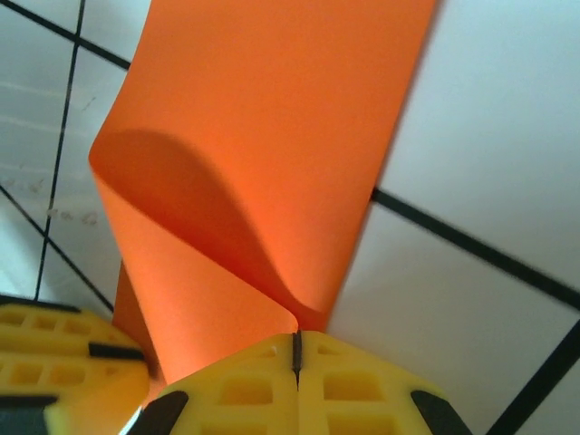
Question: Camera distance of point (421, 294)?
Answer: 8.6 cm

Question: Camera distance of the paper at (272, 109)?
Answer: 9.6 cm

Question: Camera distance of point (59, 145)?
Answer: 17.1 cm

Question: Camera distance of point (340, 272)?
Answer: 9.4 cm

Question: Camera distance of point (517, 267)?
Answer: 7.5 cm

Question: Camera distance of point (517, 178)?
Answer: 7.3 cm

